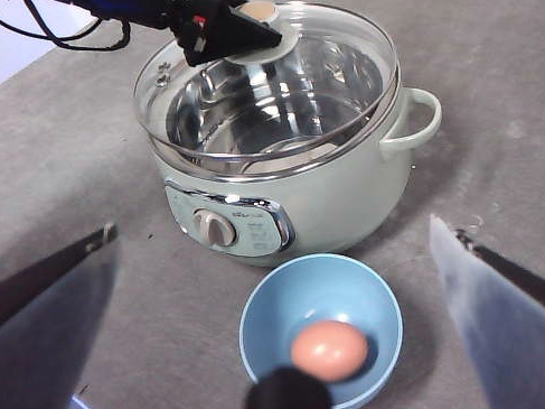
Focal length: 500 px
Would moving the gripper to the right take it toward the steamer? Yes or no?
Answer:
yes
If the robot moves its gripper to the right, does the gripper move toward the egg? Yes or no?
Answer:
yes
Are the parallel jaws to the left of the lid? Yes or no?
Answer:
yes
